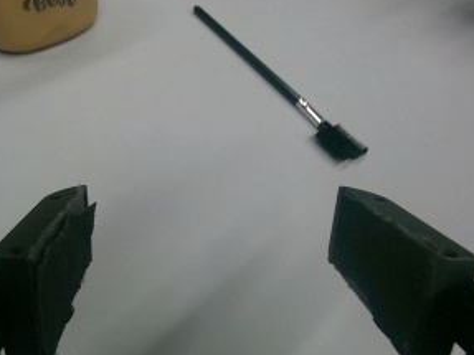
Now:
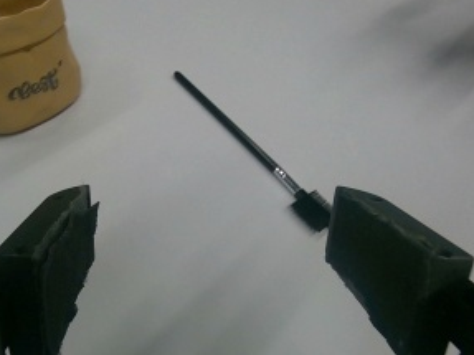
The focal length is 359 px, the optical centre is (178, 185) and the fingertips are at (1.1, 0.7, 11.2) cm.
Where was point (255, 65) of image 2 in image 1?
[277, 6]
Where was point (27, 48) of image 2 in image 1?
out of view
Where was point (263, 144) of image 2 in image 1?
[285, 77]
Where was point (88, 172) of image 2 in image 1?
[99, 107]
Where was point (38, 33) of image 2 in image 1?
out of view
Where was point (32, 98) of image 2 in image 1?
[47, 11]
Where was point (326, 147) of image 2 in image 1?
[349, 86]
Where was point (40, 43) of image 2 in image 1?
out of view
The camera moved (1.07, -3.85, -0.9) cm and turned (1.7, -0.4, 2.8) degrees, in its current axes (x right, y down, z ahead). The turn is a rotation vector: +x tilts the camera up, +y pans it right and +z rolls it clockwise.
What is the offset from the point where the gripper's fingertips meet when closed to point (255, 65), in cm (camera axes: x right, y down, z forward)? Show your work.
Same point in image 1: (277, 6)
Lens distortion: small
Corrected for the turn = (277, 6) rotated by (-1.7, 0.4, -2.8) degrees = (270, 14)
Parallax in y = 14 - 65 = -51 px
Pixels from centre = 14 - 185 = -171 px
Depth = (focal length × move down - pixels from centre × move ahead) / parallax = (359 × (-3.85) - (-171) × (-0.9)) / (-51) = (-1382.15 - 153.9) / (-51) = -1536.05 / (-51) = 30.1 cm
Right of the camera = (x - centre x) × depth / focal length = (255 - 178) × 30.1 / 359 = 6.5 cm
Down from the camera = (y - centre y) × depth / focal length = (65 - 185) × 30.1 / 359 = -10.1 cm
Offset = (right, down, depth) - fingertips = (6.5, -10.1, 30.1) - (1.1, 0.7, 11.2) = (5.4, -10.8, 18.9) cm
If I closed now, would that point be between the fingertips? no
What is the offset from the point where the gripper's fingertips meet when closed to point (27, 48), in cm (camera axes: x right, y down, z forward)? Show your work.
Same point in image 1: out of view, so can't triangulate
Depth by eye ≈ 20.1 cm
Right of the camera = (x - centre x) × depth / focal length = (27 - 178) × 20.1 / 359 = -8.5 cm
Down from the camera = (y - centre y) × depth / focal length = (48 - 185) × 20.1 / 359 = -7.7 cm
Offset = (right, down, depth) - fingertips = (-8.5, -7.7, 20.1) - (1.1, 0.7, 11.2) = (-9.6, -8.4, 8.9) cm
If I closed now, would that point be between the fingertips? no
